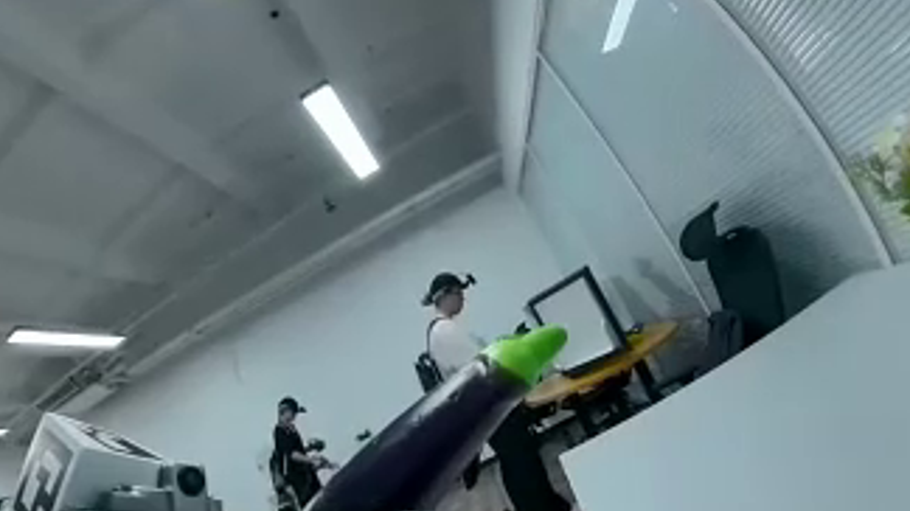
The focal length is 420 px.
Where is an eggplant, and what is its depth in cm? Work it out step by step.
Position in the image: (422, 416)
Endpoints: (409, 407), (466, 465)
Span in pixels = √((466 - 409)² + (465 - 407)²) = 81 px
Actual span ≈ 3.0 cm
Distance from the camera = focal length × actual span / span in pixels = 420 × 3.0 / 81 = 15.6 cm
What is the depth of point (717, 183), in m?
1.402
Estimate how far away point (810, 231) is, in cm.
104.4
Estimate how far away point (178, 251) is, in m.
4.471
